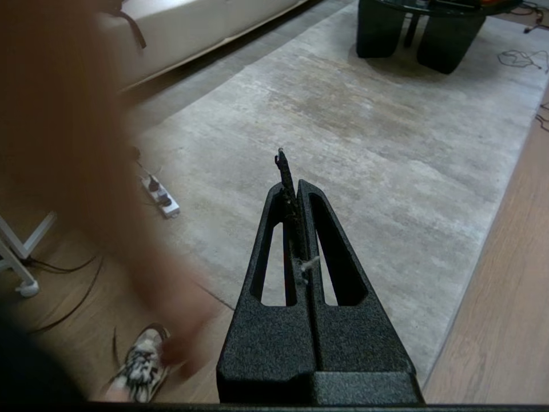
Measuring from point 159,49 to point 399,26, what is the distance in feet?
4.34

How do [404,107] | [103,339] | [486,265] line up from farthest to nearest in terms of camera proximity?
[404,107] > [486,265] > [103,339]

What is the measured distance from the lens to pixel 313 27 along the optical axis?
2.48 metres

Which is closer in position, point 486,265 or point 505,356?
point 505,356

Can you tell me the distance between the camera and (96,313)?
1099 mm

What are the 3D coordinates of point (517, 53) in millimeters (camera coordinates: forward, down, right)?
(2384, -961, 1530)

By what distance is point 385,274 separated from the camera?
48.13 inches

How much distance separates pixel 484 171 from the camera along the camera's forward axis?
1.59 m

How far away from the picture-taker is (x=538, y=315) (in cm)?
115.5

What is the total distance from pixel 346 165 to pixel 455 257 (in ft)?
1.82

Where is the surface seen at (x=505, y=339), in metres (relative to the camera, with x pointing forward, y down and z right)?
(1.097, 0.392, 0.679)

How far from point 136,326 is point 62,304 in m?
0.25

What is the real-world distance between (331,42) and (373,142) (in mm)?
979

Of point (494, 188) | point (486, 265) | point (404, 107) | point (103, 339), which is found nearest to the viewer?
point (103, 339)

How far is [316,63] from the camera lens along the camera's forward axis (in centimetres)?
215.0

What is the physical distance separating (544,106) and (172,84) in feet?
6.39

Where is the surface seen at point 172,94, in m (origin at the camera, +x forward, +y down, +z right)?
(1.875, -0.563, -0.514)

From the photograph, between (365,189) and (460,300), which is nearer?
(460,300)

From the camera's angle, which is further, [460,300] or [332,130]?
[332,130]

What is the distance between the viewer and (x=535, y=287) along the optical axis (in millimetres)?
1222

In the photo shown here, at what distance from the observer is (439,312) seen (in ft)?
3.73

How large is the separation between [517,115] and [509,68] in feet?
1.71

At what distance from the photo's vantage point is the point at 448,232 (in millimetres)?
1355
